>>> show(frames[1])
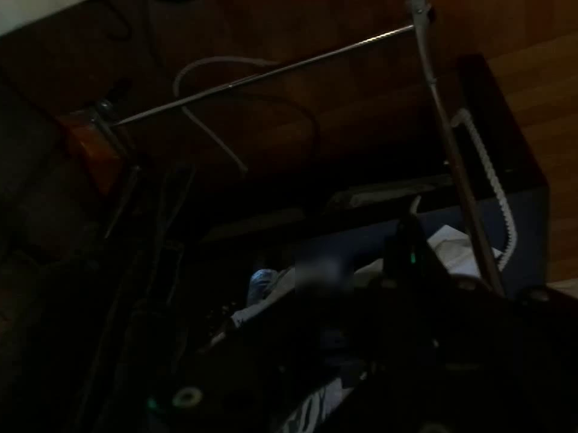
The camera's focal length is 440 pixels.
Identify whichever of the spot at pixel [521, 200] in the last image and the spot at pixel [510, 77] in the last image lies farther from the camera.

the spot at pixel [510, 77] in the last image

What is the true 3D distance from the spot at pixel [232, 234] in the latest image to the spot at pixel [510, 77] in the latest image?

approximately 0.737 metres

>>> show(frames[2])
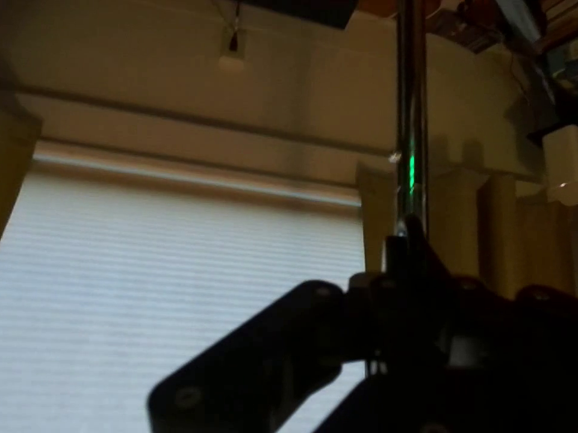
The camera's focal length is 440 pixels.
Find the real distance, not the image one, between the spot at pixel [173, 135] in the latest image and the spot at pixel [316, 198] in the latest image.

approximately 0.431 metres

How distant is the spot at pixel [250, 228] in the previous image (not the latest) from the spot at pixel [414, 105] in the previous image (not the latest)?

approximately 0.495 metres

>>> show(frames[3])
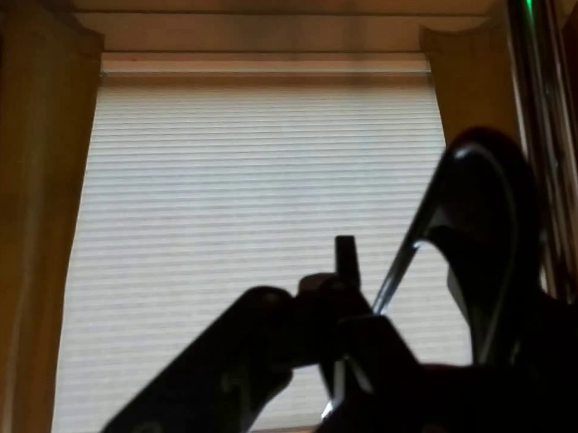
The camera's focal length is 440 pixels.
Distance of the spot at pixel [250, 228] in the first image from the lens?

approximately 1.032 metres

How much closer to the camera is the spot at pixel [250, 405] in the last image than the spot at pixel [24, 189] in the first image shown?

0.949 metres

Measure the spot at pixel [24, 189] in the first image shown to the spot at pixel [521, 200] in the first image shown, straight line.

approximately 1.036 metres

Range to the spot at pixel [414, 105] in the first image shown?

approximately 1.053 metres

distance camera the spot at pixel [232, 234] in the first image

approximately 1.044 metres

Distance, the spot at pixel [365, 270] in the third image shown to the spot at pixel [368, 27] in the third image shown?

approximately 0.676 metres

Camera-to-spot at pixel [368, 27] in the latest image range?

approximately 1.213 metres

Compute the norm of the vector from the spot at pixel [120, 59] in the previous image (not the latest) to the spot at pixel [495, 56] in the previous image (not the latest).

approximately 1.373 metres

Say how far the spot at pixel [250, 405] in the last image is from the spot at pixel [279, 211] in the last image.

approximately 0.970 metres

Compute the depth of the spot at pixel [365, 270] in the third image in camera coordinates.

approximately 1.050 metres

